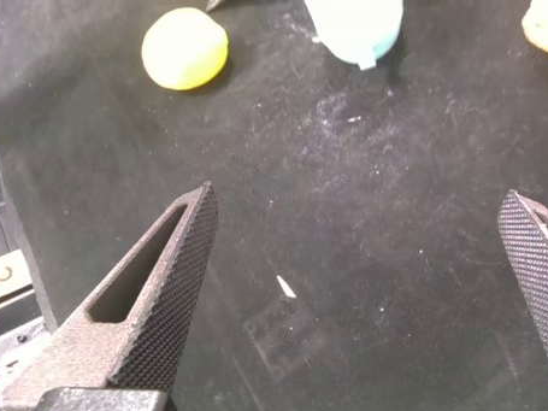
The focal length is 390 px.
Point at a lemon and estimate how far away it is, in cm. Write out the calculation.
Pixel: (184, 43)
Endpoints: (155, 22), (211, 77)
Size in the image = sqrt((211 - 155)^2 + (77 - 22)^2) = 78 px
True size: about 7.1 cm
Depth = focal length * true size / size in the image = 390 * 7.1 / 78 = 35.5 cm
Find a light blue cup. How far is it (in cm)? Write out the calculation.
Pixel: (357, 23)
Endpoints: (318, 34), (398, 34)
Size in the image = 398 - 318 = 80 px
True size: about 6.7 cm
Depth = focal length * true size / size in the image = 390 * 6.7 / 80 = 32.7 cm
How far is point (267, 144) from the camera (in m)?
0.35
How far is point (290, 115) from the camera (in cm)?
35.1
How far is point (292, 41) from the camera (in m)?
0.38
